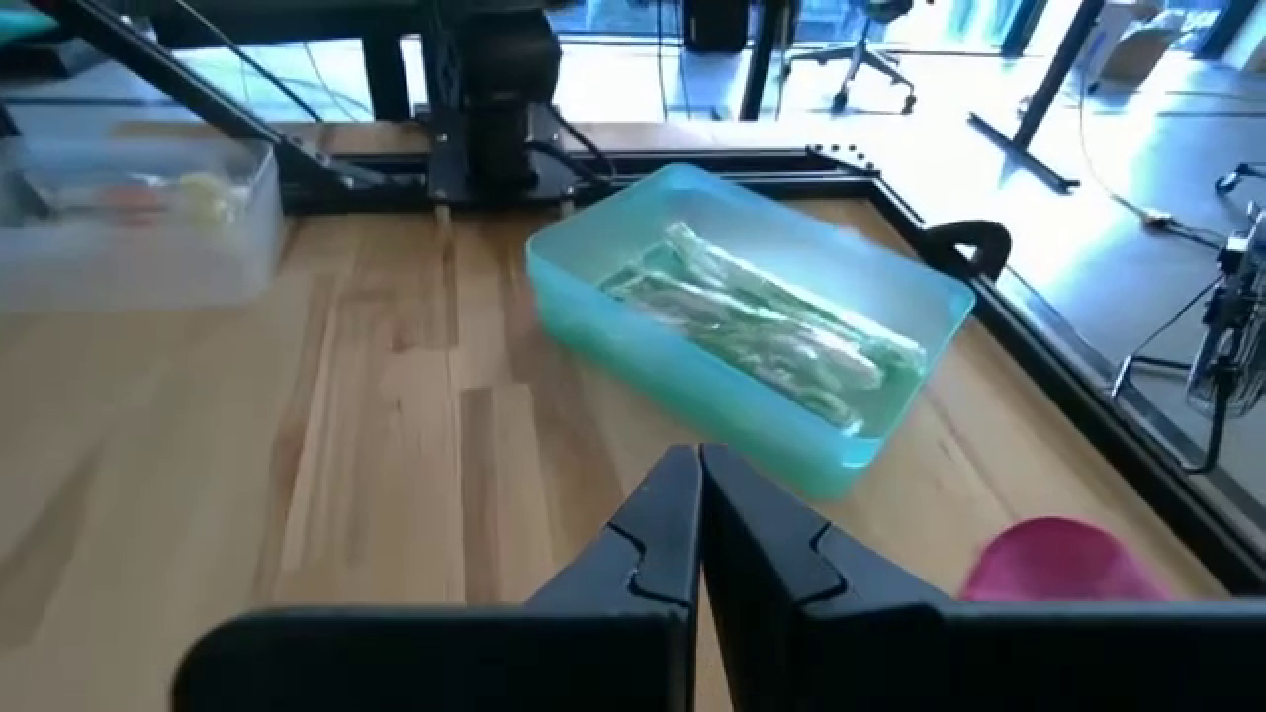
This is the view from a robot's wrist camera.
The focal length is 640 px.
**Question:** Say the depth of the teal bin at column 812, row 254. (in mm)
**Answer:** Roughly 493 mm.

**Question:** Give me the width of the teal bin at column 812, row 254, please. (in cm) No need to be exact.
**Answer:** It measures about 26 cm.

